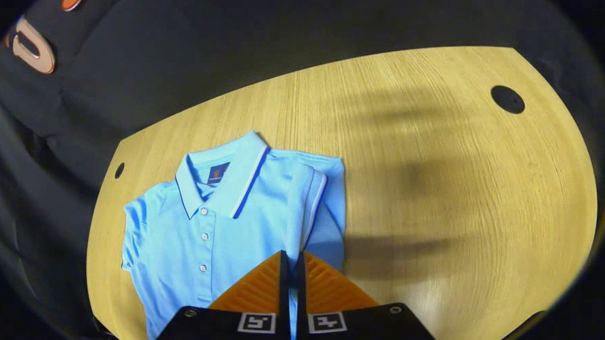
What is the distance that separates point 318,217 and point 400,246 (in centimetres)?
8.1

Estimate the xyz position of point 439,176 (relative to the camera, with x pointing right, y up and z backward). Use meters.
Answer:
(0.130, -0.009, -0.180)

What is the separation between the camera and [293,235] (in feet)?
0.50

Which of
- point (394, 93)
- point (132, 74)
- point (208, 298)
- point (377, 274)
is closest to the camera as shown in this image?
point (377, 274)

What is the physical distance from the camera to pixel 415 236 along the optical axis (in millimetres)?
167

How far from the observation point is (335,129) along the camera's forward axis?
0.25 m

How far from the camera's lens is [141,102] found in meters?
0.36

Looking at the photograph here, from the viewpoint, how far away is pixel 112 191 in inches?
15.92

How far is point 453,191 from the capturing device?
0.17 m

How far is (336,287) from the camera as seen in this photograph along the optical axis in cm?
9.7

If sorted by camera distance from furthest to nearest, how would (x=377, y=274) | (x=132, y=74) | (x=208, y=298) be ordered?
(x=132, y=74)
(x=208, y=298)
(x=377, y=274)

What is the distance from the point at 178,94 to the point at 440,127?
0.43 m

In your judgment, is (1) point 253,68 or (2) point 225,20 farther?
(1) point 253,68

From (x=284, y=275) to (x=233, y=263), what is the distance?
0.13m

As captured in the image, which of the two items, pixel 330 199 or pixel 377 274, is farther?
pixel 330 199

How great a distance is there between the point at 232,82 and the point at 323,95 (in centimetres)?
17.2

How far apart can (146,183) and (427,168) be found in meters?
0.45

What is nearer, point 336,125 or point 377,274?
point 377,274

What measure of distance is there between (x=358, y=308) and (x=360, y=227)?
121 mm

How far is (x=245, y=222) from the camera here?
0.23m

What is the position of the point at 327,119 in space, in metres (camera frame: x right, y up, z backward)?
(0.031, 0.068, -0.257)

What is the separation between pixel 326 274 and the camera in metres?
0.11

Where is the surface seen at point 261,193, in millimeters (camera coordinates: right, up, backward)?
(-44, -30, -236)
